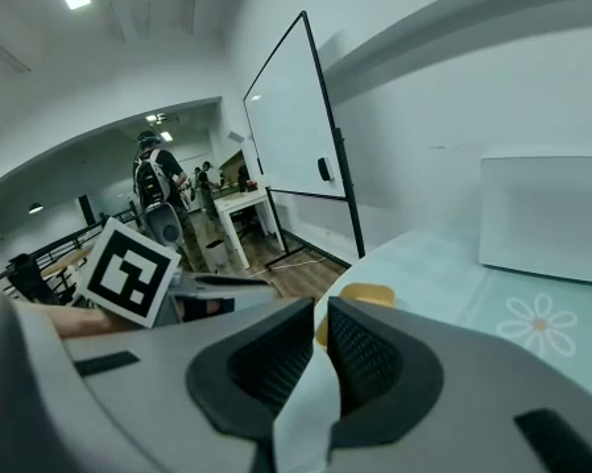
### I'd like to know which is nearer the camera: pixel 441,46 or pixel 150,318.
pixel 150,318

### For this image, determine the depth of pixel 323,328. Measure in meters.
around 0.352 m

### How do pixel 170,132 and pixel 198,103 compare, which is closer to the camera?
pixel 198,103

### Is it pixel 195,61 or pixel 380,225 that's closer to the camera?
pixel 380,225

